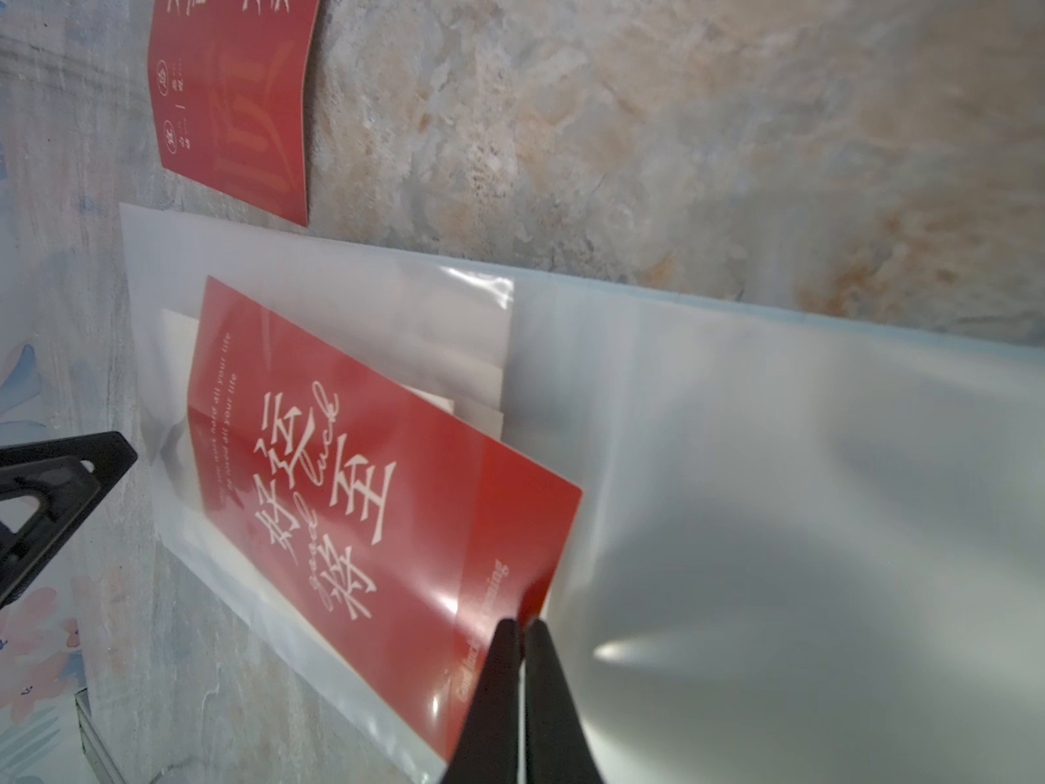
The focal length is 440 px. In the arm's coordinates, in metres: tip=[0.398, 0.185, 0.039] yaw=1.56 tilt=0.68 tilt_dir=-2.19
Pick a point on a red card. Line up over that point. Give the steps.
Red card: at (394, 518)
Where the gripper would land: (573, 602)
Error right in the picture ~ -0.044 m
Error up in the picture ~ 0.017 m
Picture right, in the arm's axes = (cos(yaw), sin(yaw)) = (cos(1.56), sin(1.56)) = (0.011, 1.000)
Picture up, in the arm's axes = (-sin(yaw), cos(yaw)) = (-1.000, 0.011)
Move = error right * picture right + error up * picture up = -0.044 * (0.011, 1.000) + 0.017 * (-1.000, 0.011) = (-0.017, -0.044) m
Target = tip + move = (0.398, 0.185) + (-0.017, -0.044) = (0.381, 0.141) m
Length of the move = sqrt((-0.017)**2 + (-0.044)**2) = 0.047 m
Lined up already (within 0.02 m)? 0.047 >= 0.02, so no
